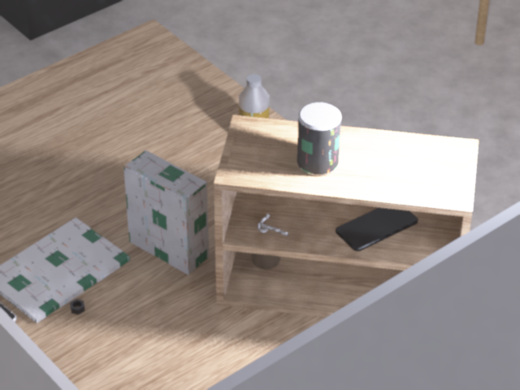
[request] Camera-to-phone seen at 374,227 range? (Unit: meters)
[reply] 2.76 m.
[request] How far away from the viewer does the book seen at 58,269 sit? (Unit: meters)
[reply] 2.89 m.
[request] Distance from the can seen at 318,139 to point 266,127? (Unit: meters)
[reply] 0.18 m.
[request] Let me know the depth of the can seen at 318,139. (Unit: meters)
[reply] 2.60 m.
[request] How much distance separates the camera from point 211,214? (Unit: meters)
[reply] 3.03 m.
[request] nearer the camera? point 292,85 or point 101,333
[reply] Point 101,333.
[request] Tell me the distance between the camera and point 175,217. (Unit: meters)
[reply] 2.82 m.
